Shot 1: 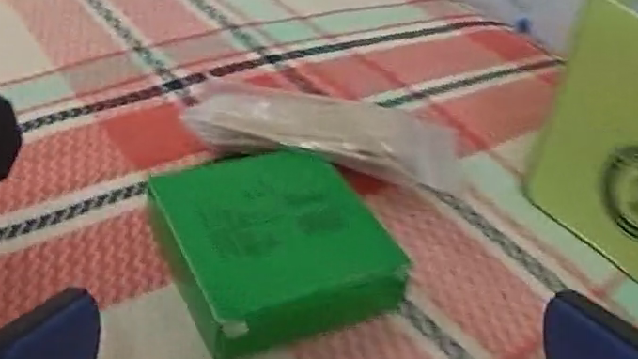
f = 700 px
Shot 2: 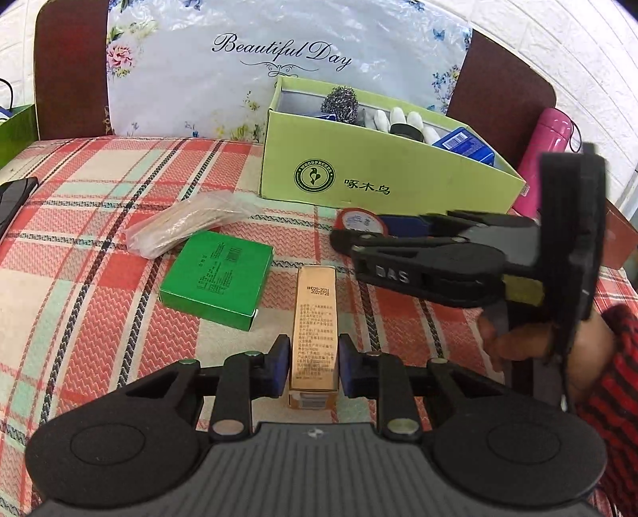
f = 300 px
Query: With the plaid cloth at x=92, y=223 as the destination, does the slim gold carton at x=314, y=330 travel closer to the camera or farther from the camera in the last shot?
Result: Farther.
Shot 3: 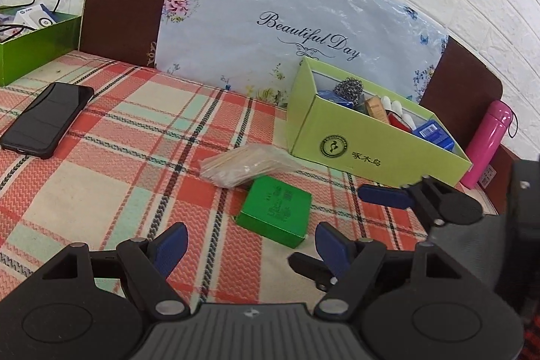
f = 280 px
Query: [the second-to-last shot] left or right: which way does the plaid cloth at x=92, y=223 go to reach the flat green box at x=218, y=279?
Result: Right.
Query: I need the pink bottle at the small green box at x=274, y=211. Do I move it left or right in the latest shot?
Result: Left.
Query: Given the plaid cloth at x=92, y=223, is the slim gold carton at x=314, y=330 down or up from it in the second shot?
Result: Down.
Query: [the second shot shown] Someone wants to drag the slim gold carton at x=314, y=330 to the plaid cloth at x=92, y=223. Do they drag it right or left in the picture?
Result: Left.
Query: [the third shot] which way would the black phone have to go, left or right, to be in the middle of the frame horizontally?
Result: Right.
